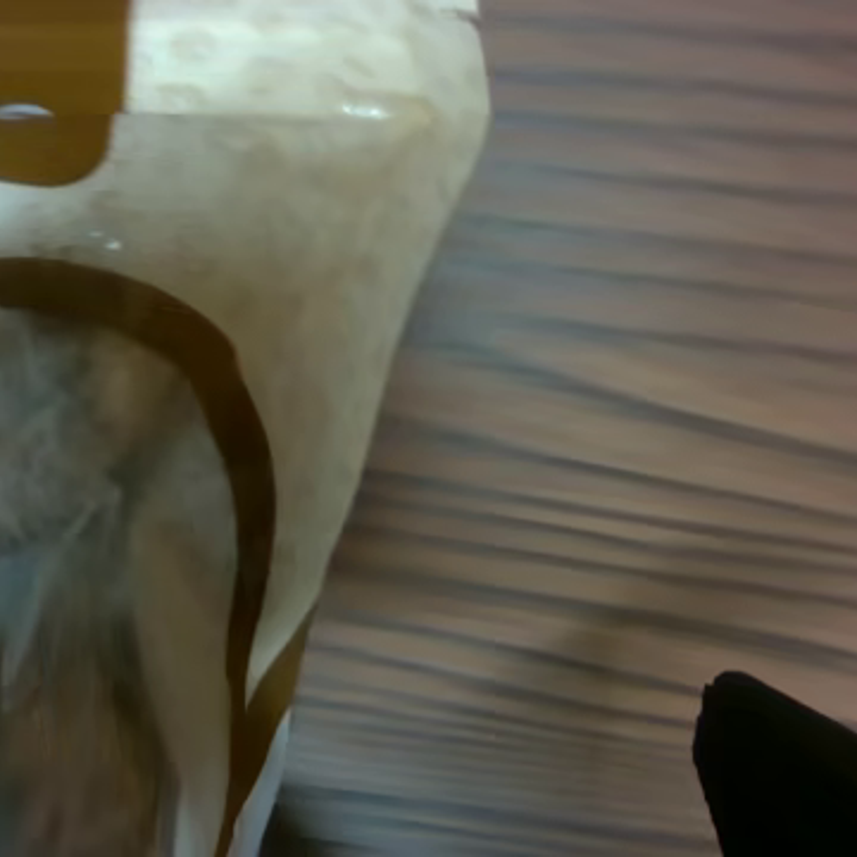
1. how much sideways and how much vertical for the gripper to target the packet
43 millimeters left and 51 millimeters up
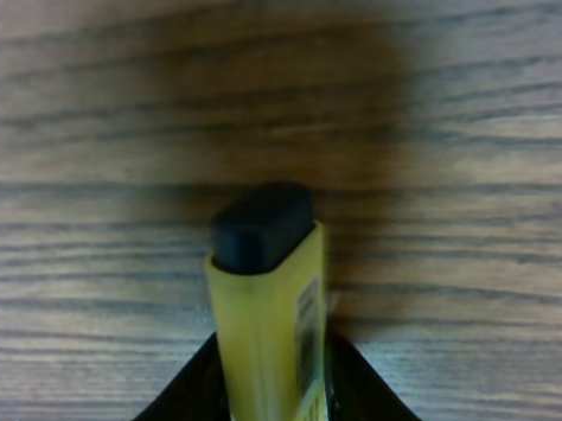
2. how much sideways and how much vertical for the gripper to target the black cap at (261, 227)
3 millimeters left and 42 millimeters up
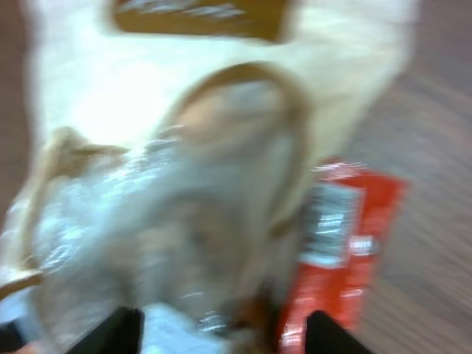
3. how much sideways and how much vertical for the gripper to target the packet at (355, 194)
52 millimeters right and 13 millimeters up
